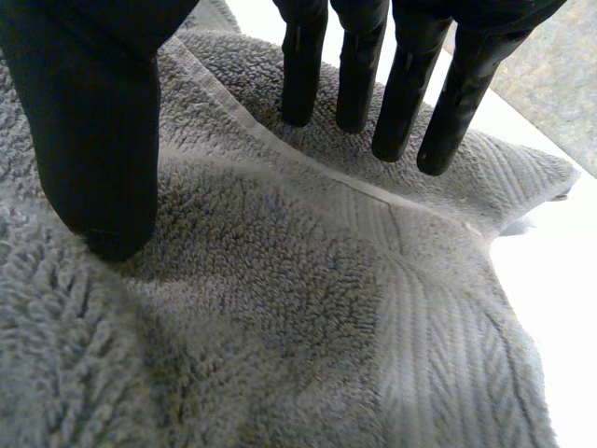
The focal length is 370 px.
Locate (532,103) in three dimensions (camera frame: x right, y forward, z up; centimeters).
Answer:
(37.0, 56.9, 18.4)

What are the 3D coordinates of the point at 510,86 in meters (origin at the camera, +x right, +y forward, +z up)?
(0.355, 0.600, 0.222)

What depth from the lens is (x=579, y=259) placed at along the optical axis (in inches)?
10.66

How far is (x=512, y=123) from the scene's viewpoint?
1.656 ft

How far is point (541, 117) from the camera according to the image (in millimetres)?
556

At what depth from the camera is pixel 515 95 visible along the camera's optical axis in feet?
1.946

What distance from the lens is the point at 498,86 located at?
2.032 ft

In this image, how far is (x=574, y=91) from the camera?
51.8cm

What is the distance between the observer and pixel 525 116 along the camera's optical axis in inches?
22.70

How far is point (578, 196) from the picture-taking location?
38.8 centimetres

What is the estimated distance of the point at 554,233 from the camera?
285mm
